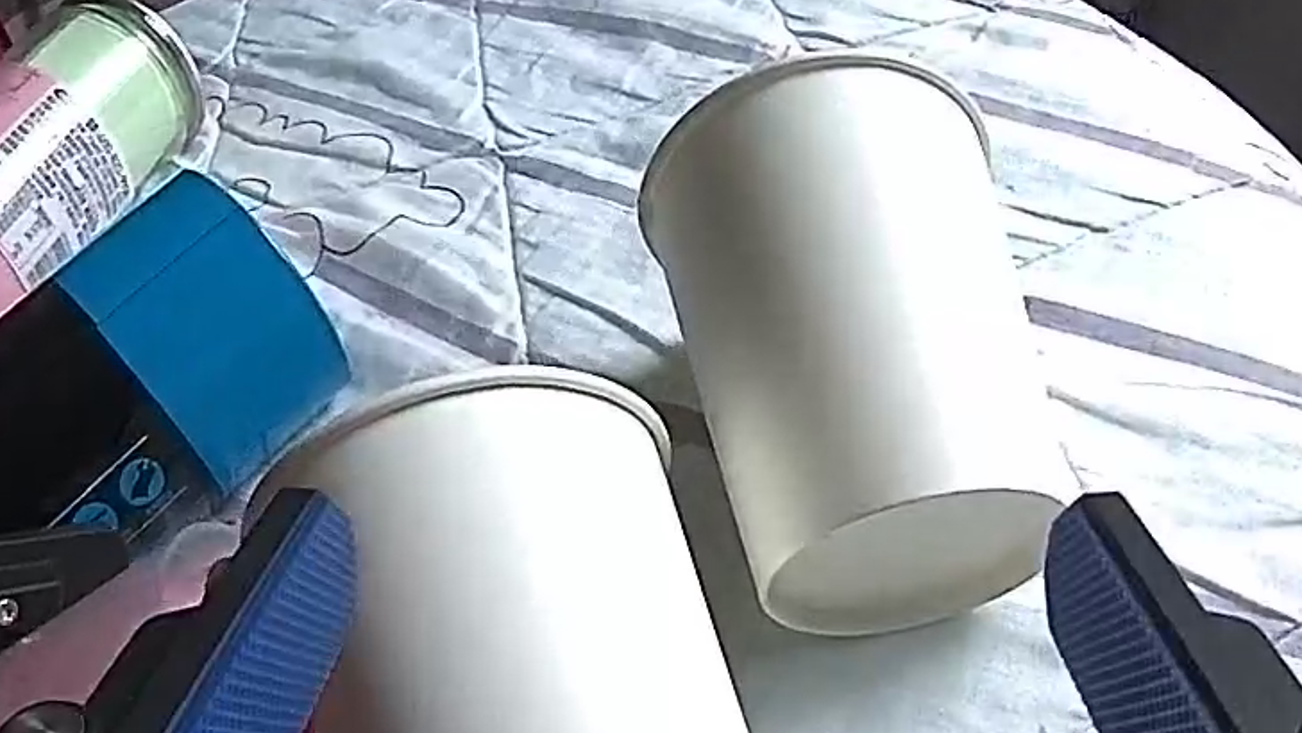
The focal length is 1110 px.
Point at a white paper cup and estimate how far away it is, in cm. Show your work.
Position in the image: (820, 213)
Endpoints: (699, 391), (1018, 291)
Size in pixels = √((1018 − 699)² + (391 − 291)²) = 334 px
Physical size ≈ 5.6 cm
Depth = focal length × physical size / size in pixels = 1110 × 5.6 / 334 = 18.6 cm
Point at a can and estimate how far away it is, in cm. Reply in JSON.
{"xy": [74, 124], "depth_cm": 28.2}
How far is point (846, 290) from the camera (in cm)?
17.2
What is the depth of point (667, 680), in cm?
13.2
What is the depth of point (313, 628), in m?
0.106
